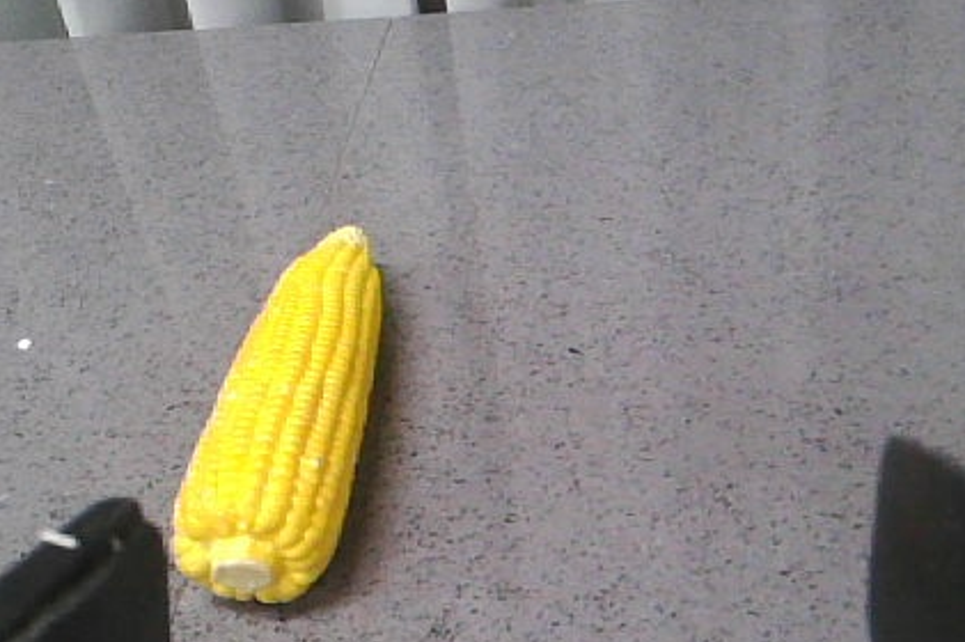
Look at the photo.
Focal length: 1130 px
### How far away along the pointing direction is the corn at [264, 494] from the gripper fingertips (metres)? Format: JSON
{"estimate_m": 0.185}

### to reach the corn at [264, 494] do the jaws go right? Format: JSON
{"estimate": false}

